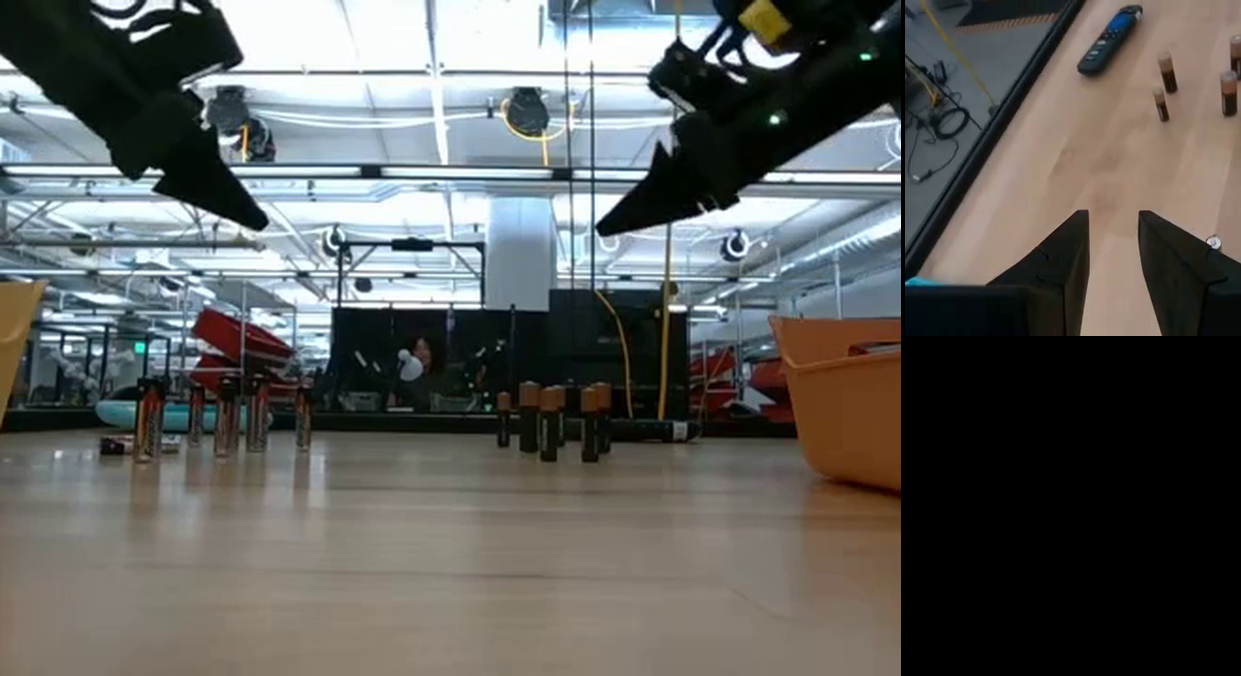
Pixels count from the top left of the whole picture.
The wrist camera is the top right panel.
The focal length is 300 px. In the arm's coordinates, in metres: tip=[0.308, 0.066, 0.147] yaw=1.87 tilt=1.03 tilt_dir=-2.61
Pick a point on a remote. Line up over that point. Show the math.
Remote: pixel (1109, 27)
Going straight down, the gripper lands at: (1181, 311)
Gap right in the image ≈ -0.031 m
Gap up in the image ≈ 0.375 m
Image right, in the arm's axes = (cos(yaw), sin(yaw)) = (cos(1.87), sin(1.87)) = (-0.295, 0.956)
Image up, in the arm's axes = (-sin(yaw), cos(yaw)) = (-0.956, -0.295)
Move = gap right · image right + gap up · image up = -0.031 · (-0.295, 0.956) + 0.375 · (-0.956, -0.295) = (-0.349, -0.140) m
Goal = tip + move = (0.308, 0.066) + (-0.349, -0.140) = (-0.041, -0.074) m
Length of the move = √((-0.349)² + (-0.140)²) = 0.376 m
Lined up before the move (within 0.02 m)? 0.376 ≥ 0.02, so no
